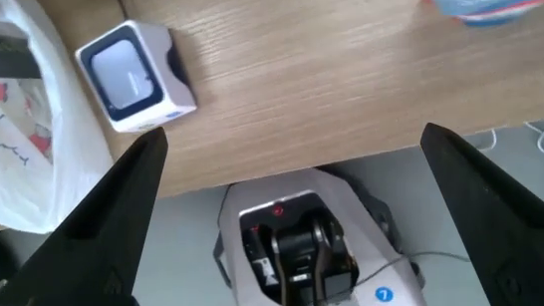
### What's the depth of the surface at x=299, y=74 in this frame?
around 38.5 cm

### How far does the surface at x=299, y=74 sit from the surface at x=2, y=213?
around 40.8 cm

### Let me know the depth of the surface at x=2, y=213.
around 39.6 cm

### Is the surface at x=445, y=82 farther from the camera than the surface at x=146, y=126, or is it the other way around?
the surface at x=146, y=126

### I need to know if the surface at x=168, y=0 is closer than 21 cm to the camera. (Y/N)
N

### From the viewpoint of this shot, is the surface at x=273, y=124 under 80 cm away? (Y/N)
Y

